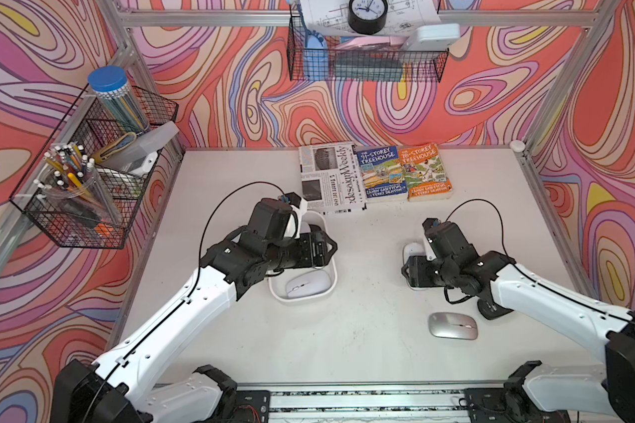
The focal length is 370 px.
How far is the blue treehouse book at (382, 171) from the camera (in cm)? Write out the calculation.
Endpoints: (361, 175), (403, 167)
True span ≈ 13.4 cm
Apparent span = √((403 − 361)² + (175 − 167)²) = 43 px
Depth = focal length × true span / apparent span = 370 × 13.4 / 43 = 115.3 cm
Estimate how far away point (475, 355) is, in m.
0.835
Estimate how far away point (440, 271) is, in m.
0.730
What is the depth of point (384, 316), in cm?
87.8
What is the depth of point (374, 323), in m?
0.867
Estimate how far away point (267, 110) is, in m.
1.153
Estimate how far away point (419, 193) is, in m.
1.079
